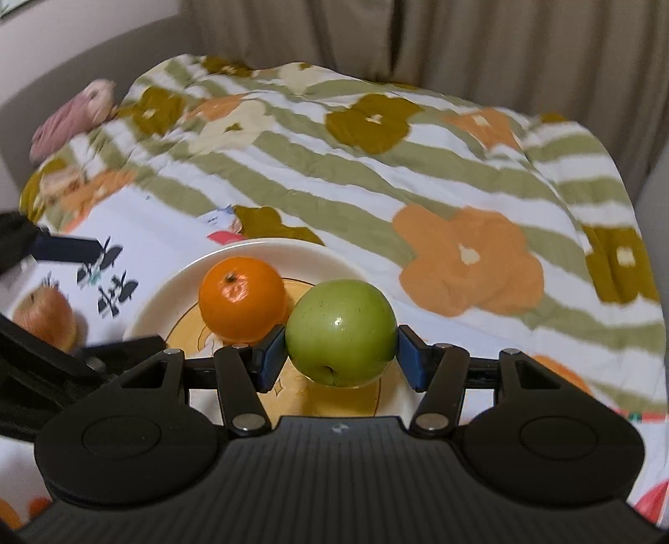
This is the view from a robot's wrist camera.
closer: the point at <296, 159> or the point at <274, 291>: the point at <274, 291>
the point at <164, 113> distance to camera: 88.6 cm
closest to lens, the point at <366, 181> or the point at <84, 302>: the point at <84, 302>
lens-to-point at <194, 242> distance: 29.1 cm
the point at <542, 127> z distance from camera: 72.2 cm
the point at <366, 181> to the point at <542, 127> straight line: 60.3 cm
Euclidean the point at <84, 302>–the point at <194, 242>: 14.1 cm
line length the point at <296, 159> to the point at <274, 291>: 56.4 cm
